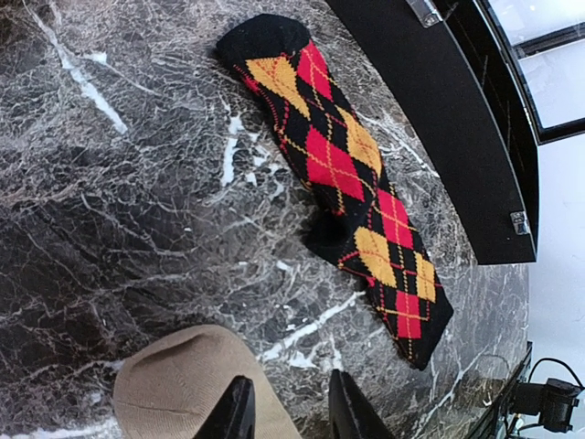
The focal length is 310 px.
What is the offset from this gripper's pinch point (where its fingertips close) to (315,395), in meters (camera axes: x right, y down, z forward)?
(0.016, 0.051, 0.075)

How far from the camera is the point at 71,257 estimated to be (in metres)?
0.10

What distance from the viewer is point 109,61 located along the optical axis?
0.12 meters

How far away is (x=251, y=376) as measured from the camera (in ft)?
0.47

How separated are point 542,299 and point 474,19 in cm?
63.3

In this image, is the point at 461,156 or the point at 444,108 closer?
the point at 444,108

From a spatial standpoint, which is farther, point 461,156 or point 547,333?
point 547,333

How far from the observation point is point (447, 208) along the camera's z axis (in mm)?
289

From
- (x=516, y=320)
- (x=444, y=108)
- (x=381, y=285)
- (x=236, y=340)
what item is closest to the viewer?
(x=236, y=340)

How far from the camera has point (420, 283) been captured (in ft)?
0.76

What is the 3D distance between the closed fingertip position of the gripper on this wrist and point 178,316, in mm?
62

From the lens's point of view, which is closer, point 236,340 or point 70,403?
point 70,403

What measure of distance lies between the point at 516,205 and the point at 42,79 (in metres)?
0.36

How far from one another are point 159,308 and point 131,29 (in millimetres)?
137

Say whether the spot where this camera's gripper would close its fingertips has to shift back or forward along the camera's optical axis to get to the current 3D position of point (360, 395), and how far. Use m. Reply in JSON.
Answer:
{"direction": "back", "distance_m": 0.018}

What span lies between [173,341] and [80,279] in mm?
48

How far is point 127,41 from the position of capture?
0.12 m

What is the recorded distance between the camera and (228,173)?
151 mm

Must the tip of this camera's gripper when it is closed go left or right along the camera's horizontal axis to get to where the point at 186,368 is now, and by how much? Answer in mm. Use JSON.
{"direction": "left", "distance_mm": 46}

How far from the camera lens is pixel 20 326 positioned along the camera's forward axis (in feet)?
0.29

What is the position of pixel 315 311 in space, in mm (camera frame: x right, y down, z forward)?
(18, 52, 174)

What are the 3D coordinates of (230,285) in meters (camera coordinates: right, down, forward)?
(-0.026, 0.031, 0.145)

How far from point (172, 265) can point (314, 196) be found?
0.300 ft

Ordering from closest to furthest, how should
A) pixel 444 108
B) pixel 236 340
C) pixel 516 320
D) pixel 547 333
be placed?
pixel 236 340 → pixel 444 108 → pixel 516 320 → pixel 547 333

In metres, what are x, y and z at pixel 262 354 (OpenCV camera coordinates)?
(-0.011, 0.069, 0.151)

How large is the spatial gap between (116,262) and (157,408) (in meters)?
0.07

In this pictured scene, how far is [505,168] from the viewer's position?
22.9cm
